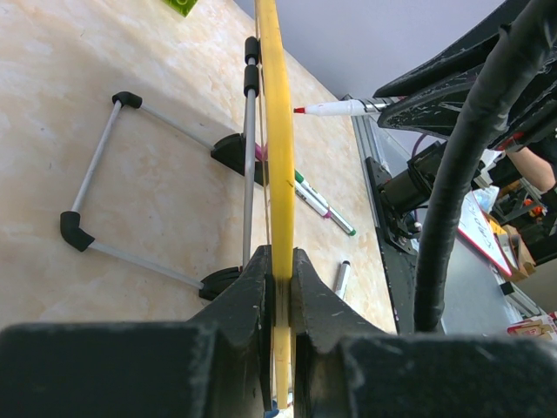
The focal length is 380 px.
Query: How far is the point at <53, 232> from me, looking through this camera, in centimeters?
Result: 22.1 cm
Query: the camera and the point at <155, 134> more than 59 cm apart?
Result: no
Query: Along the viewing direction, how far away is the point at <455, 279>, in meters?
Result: 0.666 m
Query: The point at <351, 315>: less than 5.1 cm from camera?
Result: no
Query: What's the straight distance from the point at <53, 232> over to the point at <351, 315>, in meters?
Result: 0.201 m
